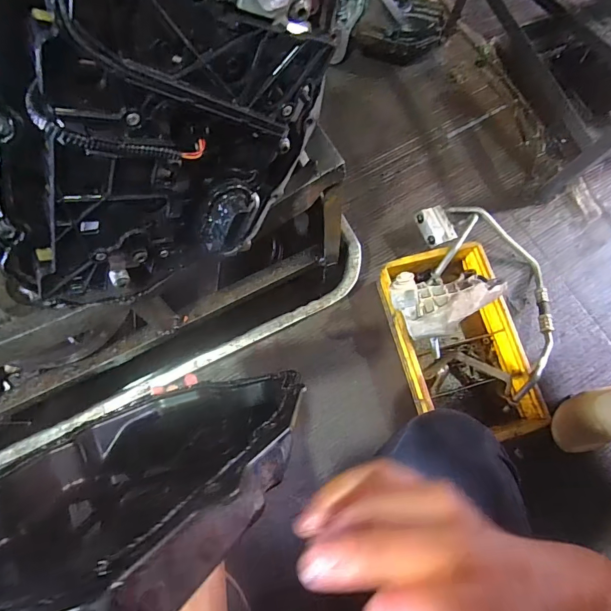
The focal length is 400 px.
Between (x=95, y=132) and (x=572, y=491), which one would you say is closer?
(x=95, y=132)

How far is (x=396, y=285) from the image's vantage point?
67.2cm

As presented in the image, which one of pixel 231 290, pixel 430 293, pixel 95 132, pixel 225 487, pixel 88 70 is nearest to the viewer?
pixel 225 487

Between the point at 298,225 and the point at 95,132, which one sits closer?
the point at 95,132

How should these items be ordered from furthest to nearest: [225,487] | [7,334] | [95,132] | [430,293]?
[430,293]
[7,334]
[95,132]
[225,487]

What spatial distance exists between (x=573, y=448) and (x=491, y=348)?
223 millimetres

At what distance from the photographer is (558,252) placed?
2.733 feet

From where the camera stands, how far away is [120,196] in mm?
272

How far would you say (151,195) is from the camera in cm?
28.7

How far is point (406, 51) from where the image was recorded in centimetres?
91.9

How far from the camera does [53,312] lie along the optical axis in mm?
454

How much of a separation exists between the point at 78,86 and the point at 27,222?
128 millimetres

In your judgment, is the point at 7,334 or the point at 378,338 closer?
the point at 7,334

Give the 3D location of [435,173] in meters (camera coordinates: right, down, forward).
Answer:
(0.289, -0.293, 0.891)

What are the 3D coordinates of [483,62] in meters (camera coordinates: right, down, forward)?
(0.438, -0.597, 0.984)

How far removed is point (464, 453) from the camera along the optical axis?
374mm

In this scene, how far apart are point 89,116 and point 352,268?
1.742 feet

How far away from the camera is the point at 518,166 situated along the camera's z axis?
0.889m

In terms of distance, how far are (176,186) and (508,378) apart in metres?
0.643

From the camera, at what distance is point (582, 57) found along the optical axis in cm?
94.3

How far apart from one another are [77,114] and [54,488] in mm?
291

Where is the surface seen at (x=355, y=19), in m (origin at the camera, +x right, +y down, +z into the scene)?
(0.113, -0.643, 0.908)

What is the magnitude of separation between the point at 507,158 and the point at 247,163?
0.779m
